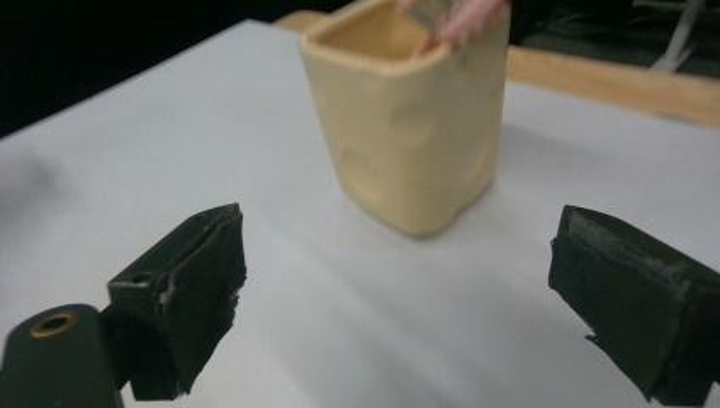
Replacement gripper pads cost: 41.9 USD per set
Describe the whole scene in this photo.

A pale yellow container with rounded corners and round dents in its sides stands on a white surface, with something pinkish at its rim. Two dark, worn gripper fingers reach in from the left and right edges. The background is dark, with a strip of light wood along the far edge of the surface.

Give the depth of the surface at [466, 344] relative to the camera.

17.2 cm

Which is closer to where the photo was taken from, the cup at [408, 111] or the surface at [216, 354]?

the cup at [408, 111]

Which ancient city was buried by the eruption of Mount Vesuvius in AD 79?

The Roman city of Pompeii was buried by the eruption of Mount Vesuvius in AD 79.

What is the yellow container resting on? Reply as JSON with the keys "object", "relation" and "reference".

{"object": "yellow container", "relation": "on", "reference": "white surface"}

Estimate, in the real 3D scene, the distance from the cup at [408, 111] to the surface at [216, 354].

15.6 cm

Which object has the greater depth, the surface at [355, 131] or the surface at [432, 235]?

the surface at [432, 235]

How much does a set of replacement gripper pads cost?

41.9 USD per set

